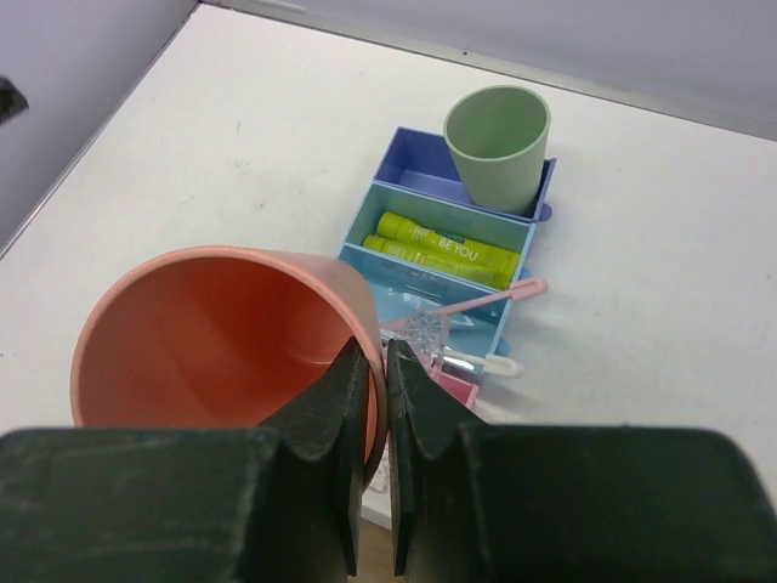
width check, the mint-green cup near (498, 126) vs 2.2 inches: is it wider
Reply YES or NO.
YES.
